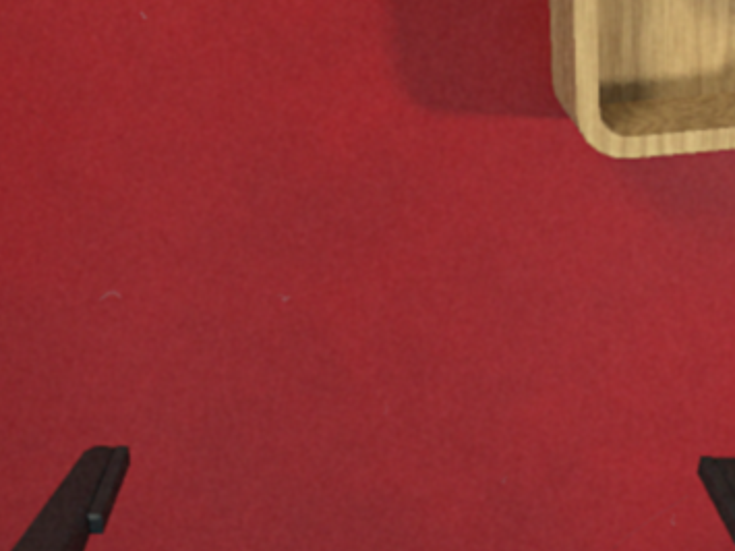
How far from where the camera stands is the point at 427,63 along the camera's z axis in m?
0.301

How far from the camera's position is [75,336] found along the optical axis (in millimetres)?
354

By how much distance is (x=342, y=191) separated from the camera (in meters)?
0.323

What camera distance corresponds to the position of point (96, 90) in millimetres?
308

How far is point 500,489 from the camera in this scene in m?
0.382

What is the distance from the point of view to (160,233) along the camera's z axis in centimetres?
33.3

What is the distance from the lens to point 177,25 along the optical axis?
0.298m

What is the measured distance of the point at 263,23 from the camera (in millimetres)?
296
